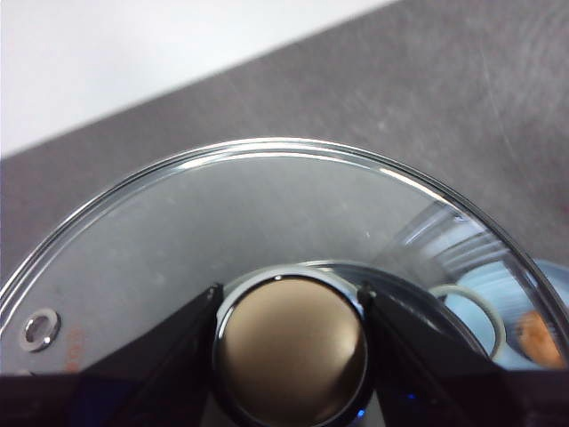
I need to know which of the spot at pixel (374, 334) and the spot at pixel (112, 375) is farther from the camera. Answer: The spot at pixel (374, 334)
Depth of the round knob at pixel (292, 345) from the viewer (millimetres)? Answer: 102 millimeters
Give the depth of the spot at pixel (462, 35) relative to the camera. (in millimetres) Answer: 728 millimeters
Give an estimate of the distance between the spot at pixel (337, 46) and the round knob at pixel (292, 345). (in millimetres) Answer: 728 millimeters
Roughly how far is the spot at pixel (462, 35) from the spot at pixel (374, 334) in the actual scene (millimetres)? Answer: 768 millimeters
Which is nearest the camera out of the spot at pixel (420, 90) and the spot at pixel (40, 26)? Answer: The spot at pixel (40, 26)
Distance between the spot at pixel (40, 26) and the spot at pixel (46, 127) please
(in millimetres) Answer: 162 millimeters
